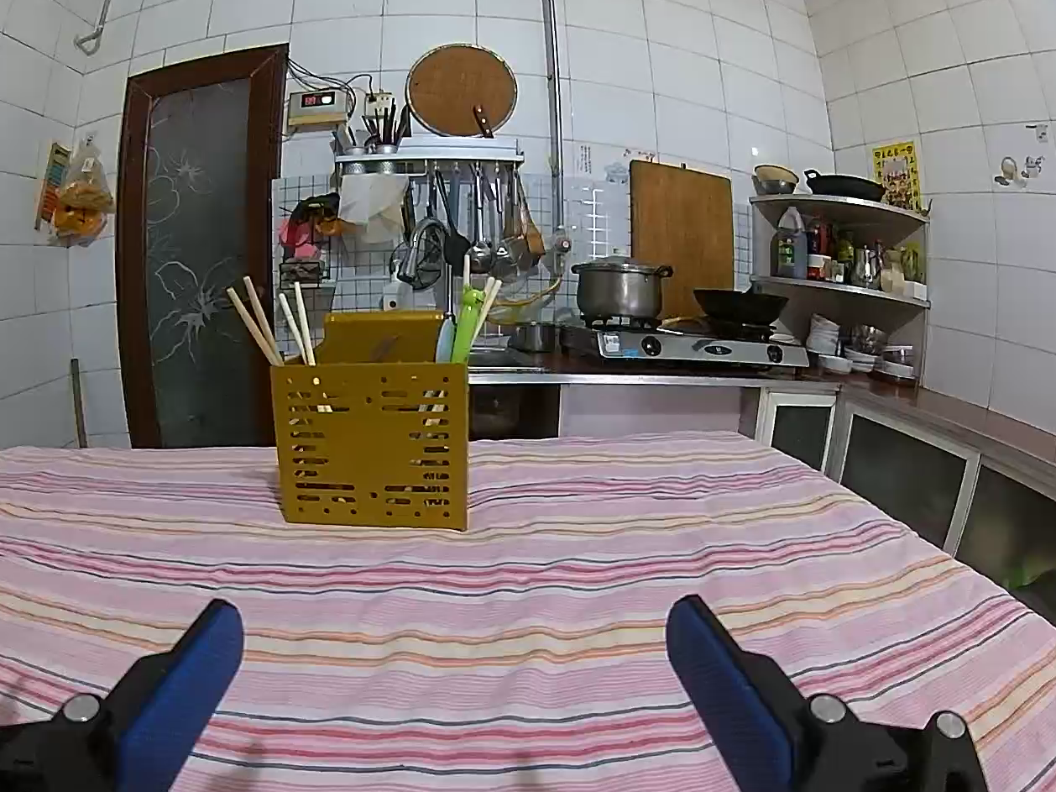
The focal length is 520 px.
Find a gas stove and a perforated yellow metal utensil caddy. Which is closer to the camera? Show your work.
Gas stove: at (690, 342), depth ≈ 122.8 cm
Perforated yellow metal utensil caddy: at (373, 440), depth ≈ 38.8 cm
Depths: 38.8 < 122.8
Closer to the camera: perforated yellow metal utensil caddy
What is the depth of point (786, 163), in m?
1.552
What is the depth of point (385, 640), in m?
0.261
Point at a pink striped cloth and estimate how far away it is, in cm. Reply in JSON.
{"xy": [457, 766], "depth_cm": 17.9}
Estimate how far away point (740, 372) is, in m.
1.235
